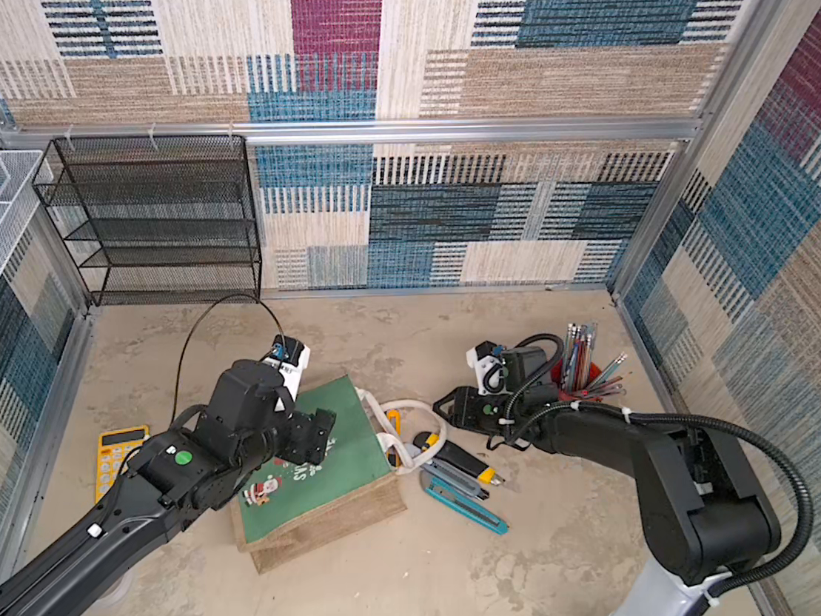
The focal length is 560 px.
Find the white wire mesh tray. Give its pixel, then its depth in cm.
(9, 184), 93.7 cm
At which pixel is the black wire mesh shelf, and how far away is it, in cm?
(141, 218), 111.4 cm
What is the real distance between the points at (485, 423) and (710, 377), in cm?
45.1
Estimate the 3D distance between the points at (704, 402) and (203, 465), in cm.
92.4
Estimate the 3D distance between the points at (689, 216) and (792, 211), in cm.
23.3
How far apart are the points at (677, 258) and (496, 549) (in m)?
0.662
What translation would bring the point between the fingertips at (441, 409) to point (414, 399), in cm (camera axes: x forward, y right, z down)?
7.0, -3.6, -1.2
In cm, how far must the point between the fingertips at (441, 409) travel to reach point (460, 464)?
9.8
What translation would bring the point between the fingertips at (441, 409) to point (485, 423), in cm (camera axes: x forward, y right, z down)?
-10.9, 4.6, 1.0
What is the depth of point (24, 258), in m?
1.053
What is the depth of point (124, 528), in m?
0.474
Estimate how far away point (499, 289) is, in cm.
125.6
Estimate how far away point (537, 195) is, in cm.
109.7
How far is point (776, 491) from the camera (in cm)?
84.3
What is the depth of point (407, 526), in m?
0.907
